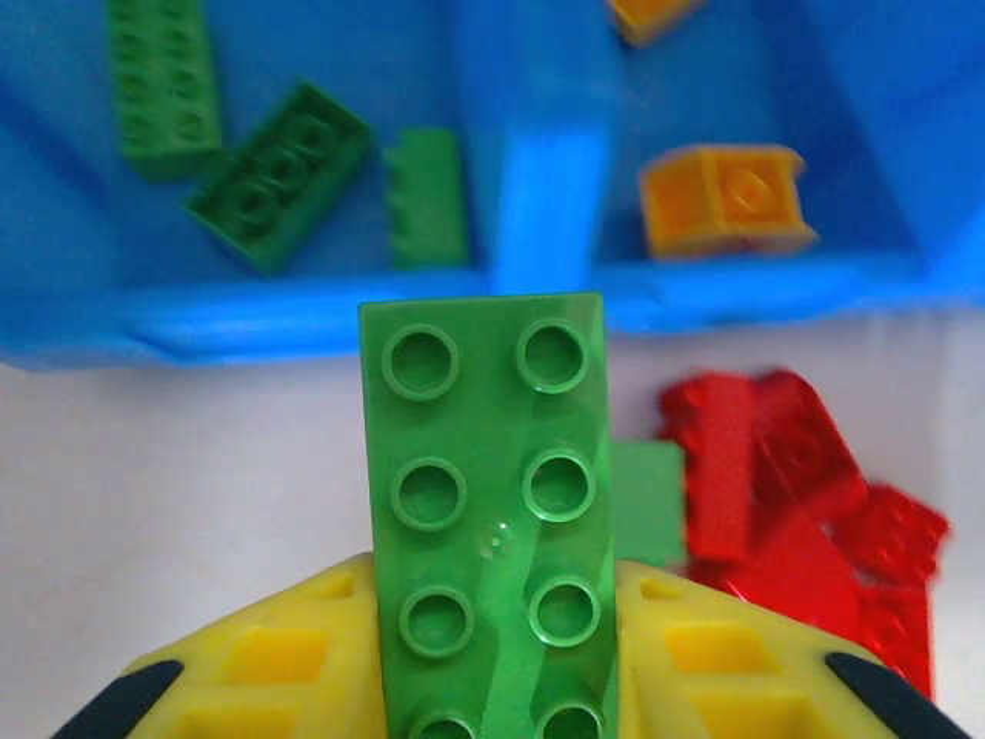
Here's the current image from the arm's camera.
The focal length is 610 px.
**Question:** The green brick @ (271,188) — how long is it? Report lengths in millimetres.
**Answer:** About 64 millimetres.

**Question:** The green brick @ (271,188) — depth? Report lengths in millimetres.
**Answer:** About 210 millimetres.

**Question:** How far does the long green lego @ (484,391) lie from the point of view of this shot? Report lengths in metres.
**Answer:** About 0.076 metres.

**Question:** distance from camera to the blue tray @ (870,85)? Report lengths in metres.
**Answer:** About 0.220 metres.

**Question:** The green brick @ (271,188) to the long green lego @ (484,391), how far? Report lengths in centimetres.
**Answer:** About 16.7 centimetres.

